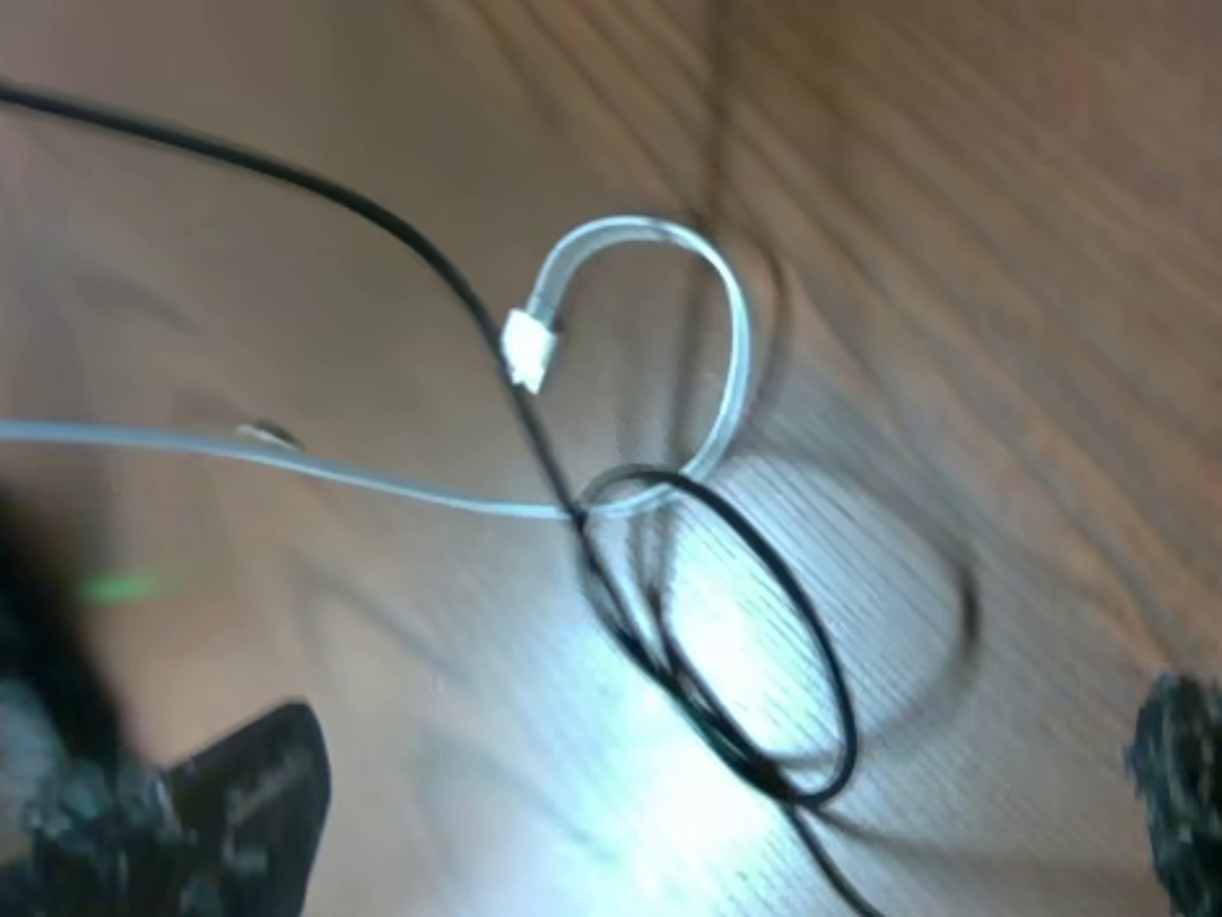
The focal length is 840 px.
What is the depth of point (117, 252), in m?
0.422
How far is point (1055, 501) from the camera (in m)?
0.230
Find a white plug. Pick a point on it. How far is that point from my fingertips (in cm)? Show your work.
Where the fingertips would meet: at (710, 771), depth ≈ 9.5 cm
White plug: at (526, 335), depth ≈ 30.5 cm
Forward = object depth − fingertip depth = 30.5 − 9.5 = 21.0 cm
Right of the fingertips ≈ -6.7 cm
Down from the fingertips ≈ -8.1 cm
Straight-line distance = √(forward² + right² + down²) = √(21.0² + (-6.7)² + (-8.1)²) = 23.5 cm
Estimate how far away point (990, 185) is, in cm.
23.3
